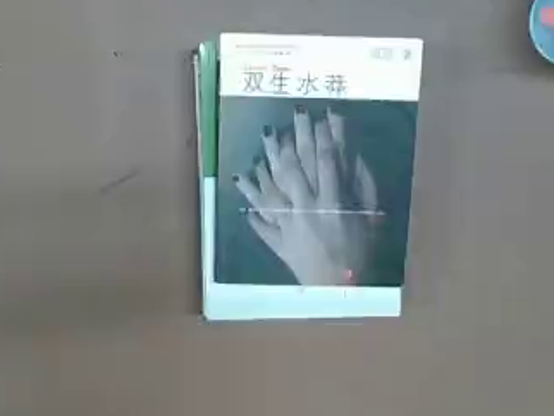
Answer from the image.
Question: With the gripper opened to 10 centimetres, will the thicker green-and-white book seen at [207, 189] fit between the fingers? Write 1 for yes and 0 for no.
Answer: 0

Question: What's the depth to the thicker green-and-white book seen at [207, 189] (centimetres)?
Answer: Roughly 57.3 centimetres.

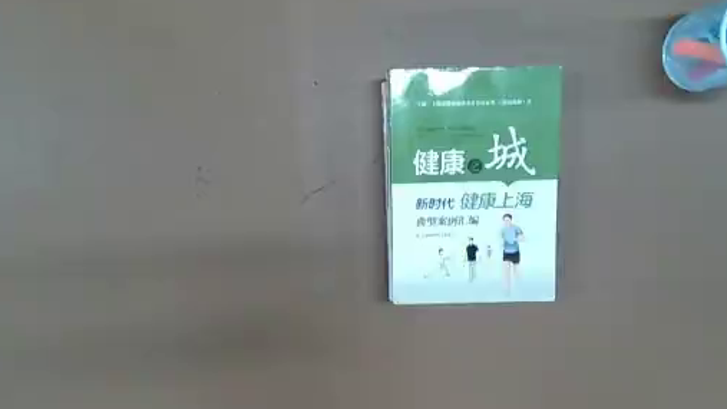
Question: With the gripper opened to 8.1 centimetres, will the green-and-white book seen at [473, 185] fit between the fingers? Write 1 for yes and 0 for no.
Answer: 0

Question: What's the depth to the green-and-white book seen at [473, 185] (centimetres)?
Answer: Roughly 57.1 centimetres.

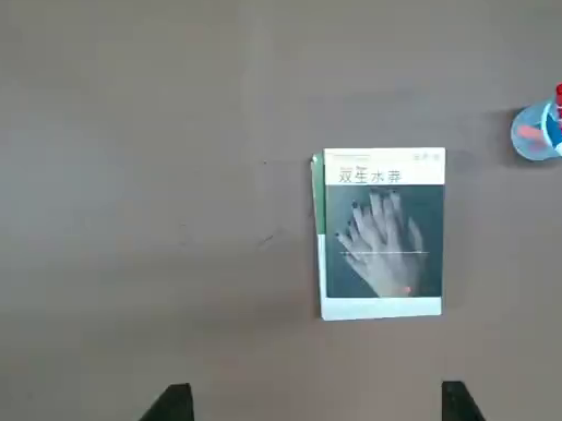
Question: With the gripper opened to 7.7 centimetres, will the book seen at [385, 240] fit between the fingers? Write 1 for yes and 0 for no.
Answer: 0

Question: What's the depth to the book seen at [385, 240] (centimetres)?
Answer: Roughly 59.9 centimetres.

